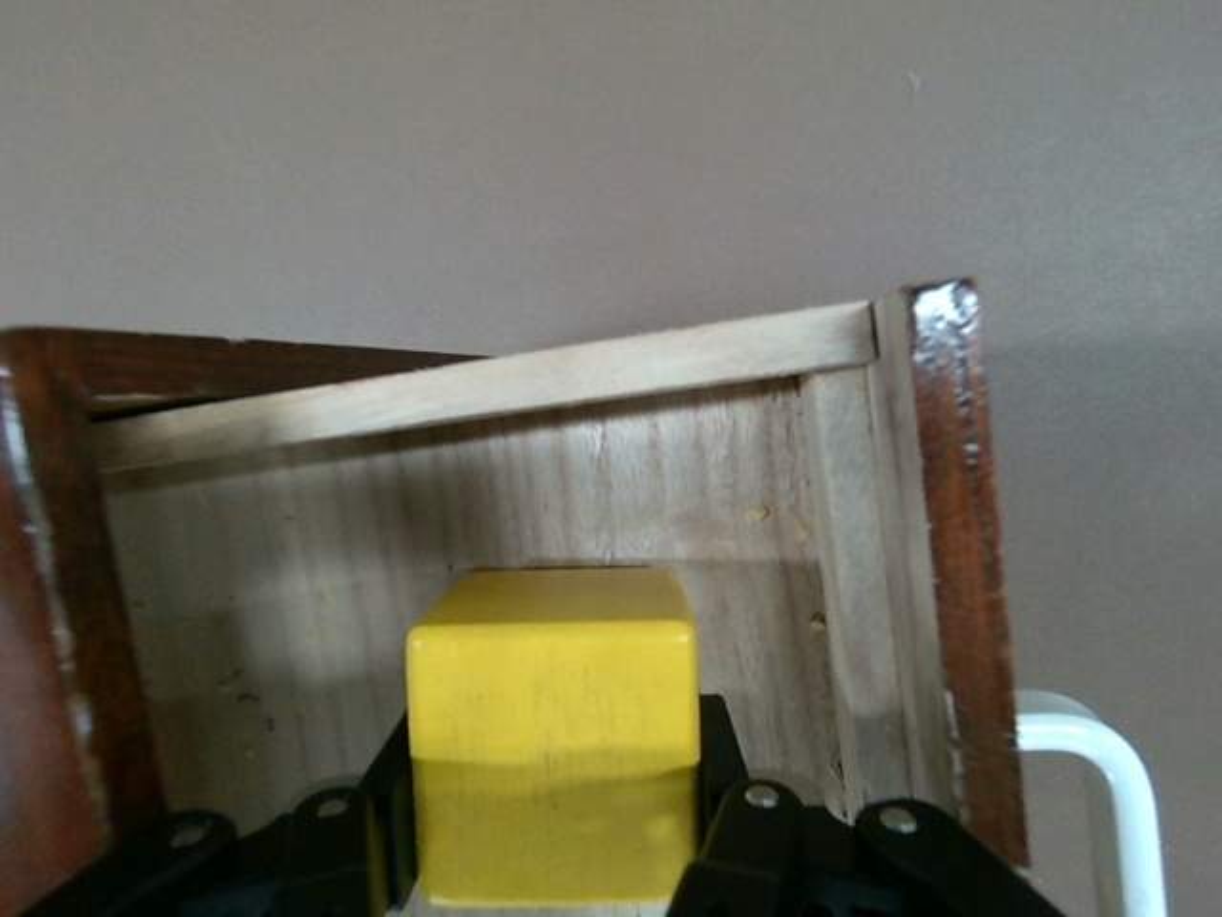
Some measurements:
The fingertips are 0.148 meters off the tabletop.
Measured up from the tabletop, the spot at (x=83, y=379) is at 0.208 meters.
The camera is 0.298 meters above the tabletop.
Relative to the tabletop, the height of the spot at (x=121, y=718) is 0.211 meters.
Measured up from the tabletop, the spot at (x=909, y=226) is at 0.000 meters.
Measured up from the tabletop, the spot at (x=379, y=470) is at 0.149 meters.
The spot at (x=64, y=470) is 0.213 meters above the tabletop.
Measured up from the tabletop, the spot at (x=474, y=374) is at 0.178 meters.
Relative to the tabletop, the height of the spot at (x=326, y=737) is 0.154 meters.
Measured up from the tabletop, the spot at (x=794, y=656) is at 0.135 meters.
